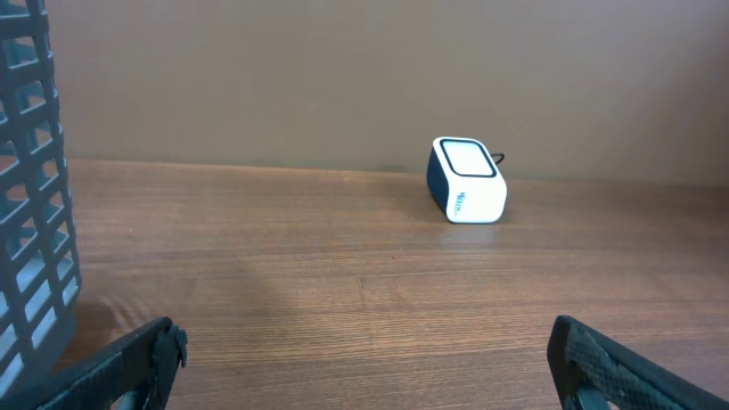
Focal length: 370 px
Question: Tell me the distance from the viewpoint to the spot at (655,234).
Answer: 57.5 cm.

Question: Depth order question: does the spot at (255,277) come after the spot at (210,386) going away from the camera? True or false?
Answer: True.

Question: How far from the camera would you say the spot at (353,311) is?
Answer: 35.2 cm.

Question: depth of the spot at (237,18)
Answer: 51.7 cm.

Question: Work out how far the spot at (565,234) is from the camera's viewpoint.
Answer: 53.9 cm.

